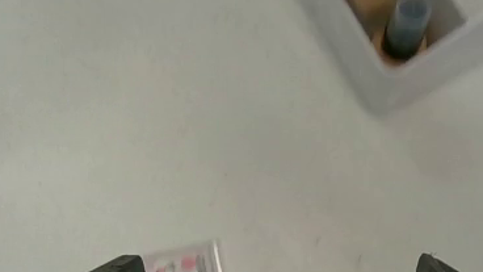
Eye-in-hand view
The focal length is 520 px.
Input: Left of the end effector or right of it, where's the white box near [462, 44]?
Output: Confirmed: right.
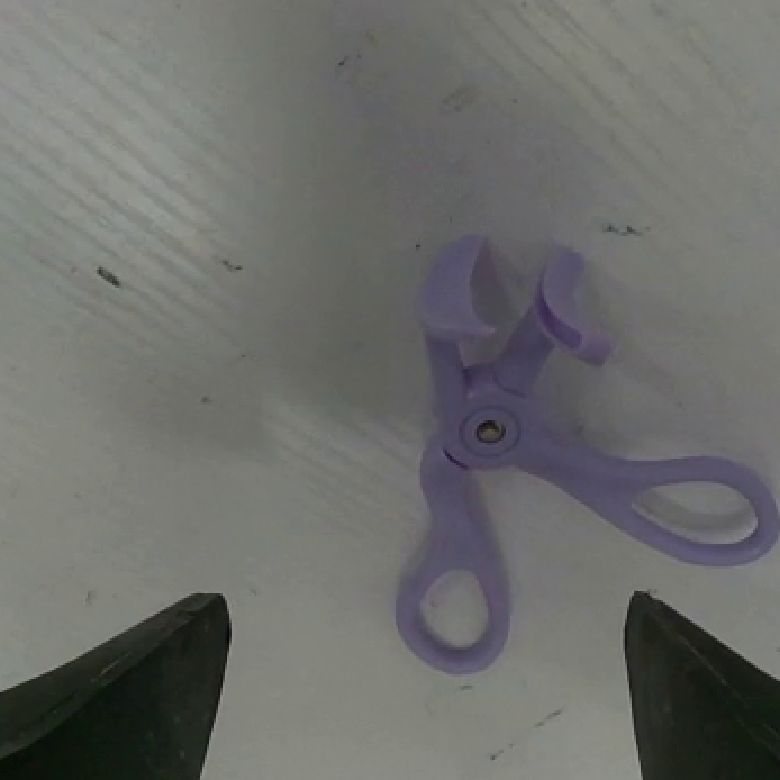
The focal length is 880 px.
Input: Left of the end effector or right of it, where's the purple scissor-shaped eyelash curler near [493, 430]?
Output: Confirmed: right.
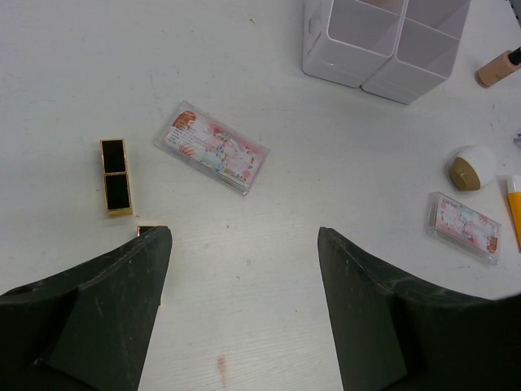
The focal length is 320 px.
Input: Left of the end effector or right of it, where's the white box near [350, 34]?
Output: Confirmed: right.
